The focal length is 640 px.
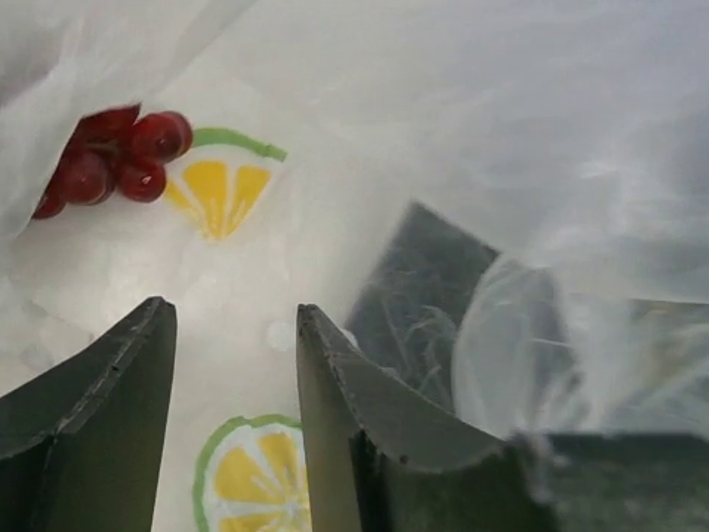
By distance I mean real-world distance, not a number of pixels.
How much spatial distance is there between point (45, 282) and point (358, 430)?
7.72 inches

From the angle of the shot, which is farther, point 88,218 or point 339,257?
point 339,257

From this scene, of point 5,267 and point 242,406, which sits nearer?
point 5,267

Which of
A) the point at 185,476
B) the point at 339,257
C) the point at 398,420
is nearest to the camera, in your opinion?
the point at 398,420

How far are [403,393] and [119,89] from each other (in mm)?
214

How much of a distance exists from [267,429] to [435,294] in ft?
0.407

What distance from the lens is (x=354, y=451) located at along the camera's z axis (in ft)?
0.228

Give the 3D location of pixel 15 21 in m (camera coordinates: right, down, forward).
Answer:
(-0.132, -0.096, 0.230)

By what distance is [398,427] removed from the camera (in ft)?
0.260

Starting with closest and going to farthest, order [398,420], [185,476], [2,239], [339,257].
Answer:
[398,420] < [2,239] < [185,476] < [339,257]

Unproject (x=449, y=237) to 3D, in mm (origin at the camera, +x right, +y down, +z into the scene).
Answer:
(52, -16, 373)

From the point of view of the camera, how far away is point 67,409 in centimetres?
7.8

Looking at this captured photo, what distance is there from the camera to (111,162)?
249 mm

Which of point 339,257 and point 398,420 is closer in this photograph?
point 398,420

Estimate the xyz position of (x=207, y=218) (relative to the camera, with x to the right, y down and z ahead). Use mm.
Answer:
(-66, -21, 280)

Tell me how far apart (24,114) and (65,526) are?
0.209 meters

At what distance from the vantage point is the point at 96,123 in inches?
9.71

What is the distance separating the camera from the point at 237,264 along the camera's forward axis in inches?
11.32

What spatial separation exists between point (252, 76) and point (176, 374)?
0.470 ft

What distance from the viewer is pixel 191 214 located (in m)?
0.275

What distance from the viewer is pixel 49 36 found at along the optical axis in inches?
9.38

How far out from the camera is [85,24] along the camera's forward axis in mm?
248

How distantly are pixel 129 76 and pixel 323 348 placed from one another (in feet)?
0.655
